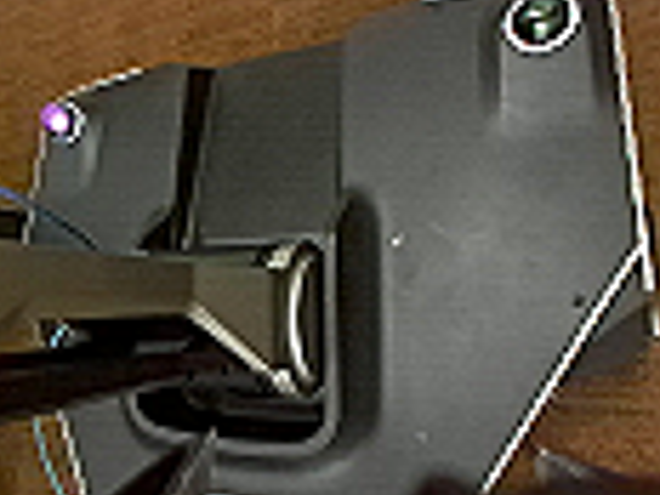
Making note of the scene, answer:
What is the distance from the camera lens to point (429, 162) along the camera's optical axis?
1.466 ft

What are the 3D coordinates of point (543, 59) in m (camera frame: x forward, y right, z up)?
(0.431, 0.174, 0.154)

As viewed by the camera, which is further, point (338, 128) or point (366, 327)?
point (338, 128)

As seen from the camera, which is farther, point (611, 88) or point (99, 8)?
point (99, 8)

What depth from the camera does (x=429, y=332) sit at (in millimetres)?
417

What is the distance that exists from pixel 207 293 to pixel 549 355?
25.1 centimetres

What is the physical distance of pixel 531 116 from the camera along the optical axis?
428mm

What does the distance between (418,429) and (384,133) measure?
25.1 cm

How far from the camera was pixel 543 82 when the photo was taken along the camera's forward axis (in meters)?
0.428

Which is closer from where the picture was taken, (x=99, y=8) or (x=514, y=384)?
(x=514, y=384)

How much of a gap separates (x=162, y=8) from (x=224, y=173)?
379 millimetres

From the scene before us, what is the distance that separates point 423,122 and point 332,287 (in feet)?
0.558

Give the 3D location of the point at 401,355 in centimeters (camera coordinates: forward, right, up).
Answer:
(41.9, 5.6, -8.7)

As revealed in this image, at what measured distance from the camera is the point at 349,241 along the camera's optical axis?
17.73 inches

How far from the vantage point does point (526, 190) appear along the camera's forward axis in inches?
16.50

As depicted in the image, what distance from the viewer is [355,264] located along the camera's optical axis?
44.5 cm

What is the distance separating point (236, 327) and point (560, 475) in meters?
0.241

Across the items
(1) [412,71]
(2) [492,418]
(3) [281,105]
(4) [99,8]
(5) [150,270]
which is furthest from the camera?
(4) [99,8]

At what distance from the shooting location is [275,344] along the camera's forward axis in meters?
0.364

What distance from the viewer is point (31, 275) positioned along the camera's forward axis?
0.665ft

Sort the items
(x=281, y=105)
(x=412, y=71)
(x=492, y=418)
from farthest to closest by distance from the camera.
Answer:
1. (x=281, y=105)
2. (x=412, y=71)
3. (x=492, y=418)

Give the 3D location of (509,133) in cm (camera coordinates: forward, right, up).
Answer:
(43.1, 14.6, 9.4)

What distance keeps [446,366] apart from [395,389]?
44 mm
